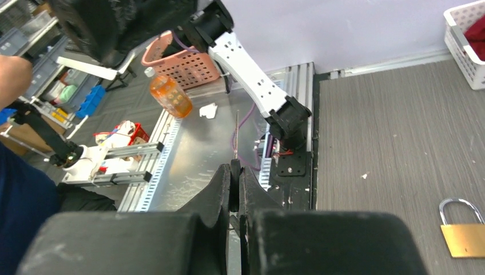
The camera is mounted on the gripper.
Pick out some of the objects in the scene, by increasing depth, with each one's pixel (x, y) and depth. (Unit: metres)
1. brass padlock: [466, 240], 0.390 m
2. white plastic basket: [458, 19], 0.596 m
3. orange plastic bottle: [165, 89], 0.810 m
4. pink plastic basket: [189, 69], 0.916 m
5. red plastic basket: [139, 132], 2.102 m
6. gray storage bin: [47, 65], 3.100 m
7. blue plastic bin: [88, 107], 3.175 m
8. gray storage bin: [73, 105], 3.214 m

